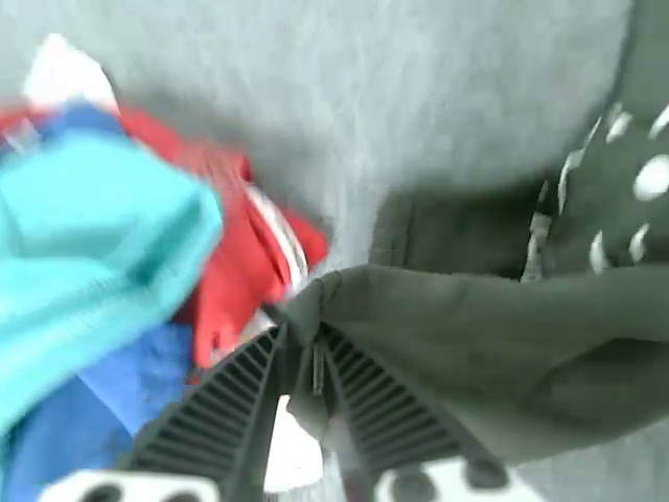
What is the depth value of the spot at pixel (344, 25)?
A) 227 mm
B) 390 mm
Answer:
A
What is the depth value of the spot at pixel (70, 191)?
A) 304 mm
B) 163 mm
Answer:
B
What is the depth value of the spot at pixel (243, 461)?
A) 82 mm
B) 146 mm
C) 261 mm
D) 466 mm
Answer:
A
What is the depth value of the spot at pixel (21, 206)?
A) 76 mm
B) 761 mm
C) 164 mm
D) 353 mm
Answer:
C
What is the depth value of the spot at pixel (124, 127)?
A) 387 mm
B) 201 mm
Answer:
B
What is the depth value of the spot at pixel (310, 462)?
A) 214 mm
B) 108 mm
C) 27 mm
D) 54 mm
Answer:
A
